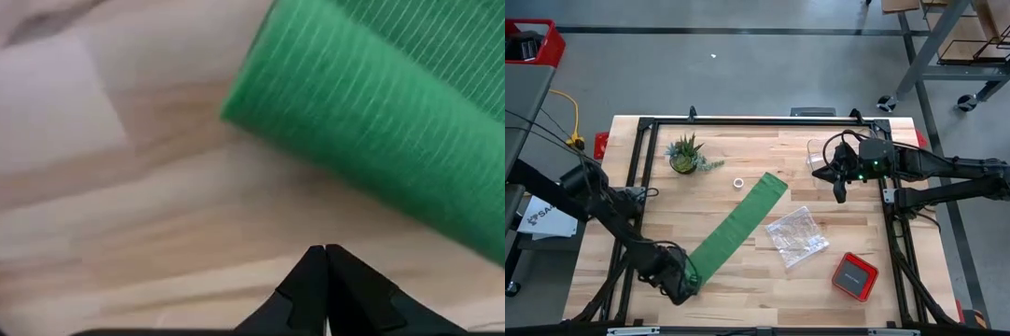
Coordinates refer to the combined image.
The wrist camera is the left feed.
**My fingers vs the short roll located at <413, 159>: how far apart, left to right? (Unit: mm)**
17 right

**To aim at the short roll located at <413, 159>, must I shift up or down in what my camera sees?**
up

